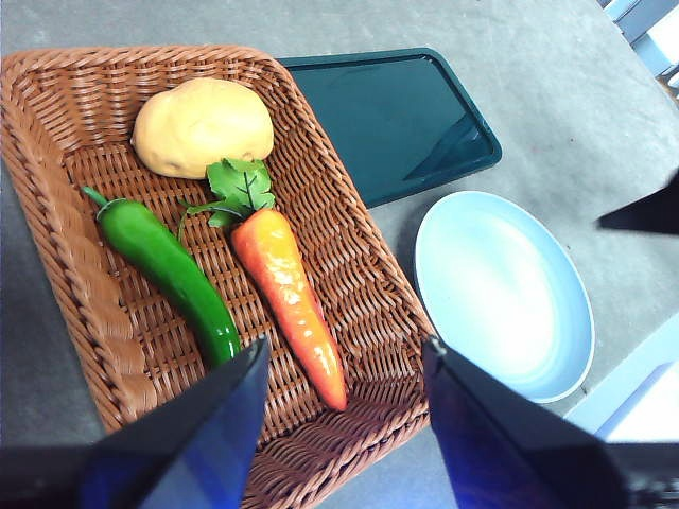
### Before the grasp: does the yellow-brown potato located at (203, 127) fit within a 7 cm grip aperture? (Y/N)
Y

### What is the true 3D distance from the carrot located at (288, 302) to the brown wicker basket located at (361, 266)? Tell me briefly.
Close to 6.0 cm.

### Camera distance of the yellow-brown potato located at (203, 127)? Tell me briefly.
That's 30.3 cm.

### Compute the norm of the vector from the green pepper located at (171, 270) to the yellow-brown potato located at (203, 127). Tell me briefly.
My estimate is 9.2 cm.

